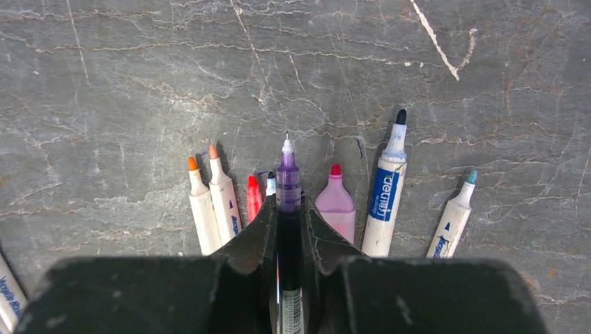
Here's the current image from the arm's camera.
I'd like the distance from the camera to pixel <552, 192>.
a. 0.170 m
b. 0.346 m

a

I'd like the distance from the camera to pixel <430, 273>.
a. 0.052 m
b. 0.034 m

b

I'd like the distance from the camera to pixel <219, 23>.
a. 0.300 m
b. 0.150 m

b

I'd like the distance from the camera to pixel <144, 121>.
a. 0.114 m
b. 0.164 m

b

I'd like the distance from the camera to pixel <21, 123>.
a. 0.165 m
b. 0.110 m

a

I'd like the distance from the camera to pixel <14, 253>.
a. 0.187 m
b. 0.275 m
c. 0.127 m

a

